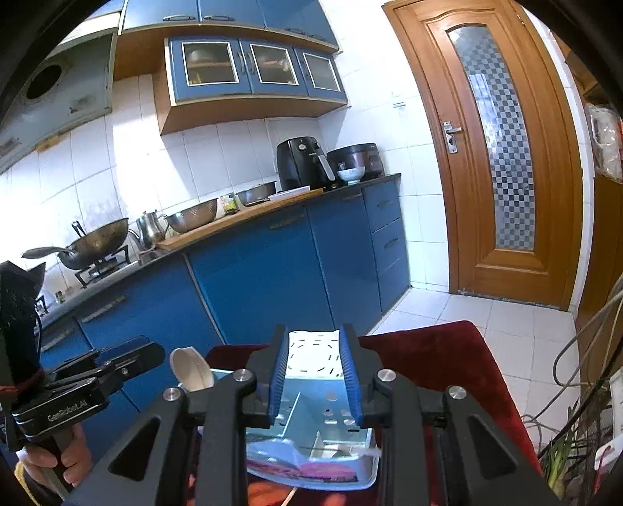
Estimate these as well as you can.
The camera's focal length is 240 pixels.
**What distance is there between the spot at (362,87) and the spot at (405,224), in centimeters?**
It comes to 95.6 centimeters.

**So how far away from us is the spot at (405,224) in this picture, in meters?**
Depth: 1.447 meters.

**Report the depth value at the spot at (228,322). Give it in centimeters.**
It's roughly 71.3 centimeters from the lens.

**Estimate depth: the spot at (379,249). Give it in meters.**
Close to 1.266 meters.

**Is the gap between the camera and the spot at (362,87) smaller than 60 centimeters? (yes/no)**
No

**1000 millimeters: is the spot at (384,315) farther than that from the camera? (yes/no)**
Yes

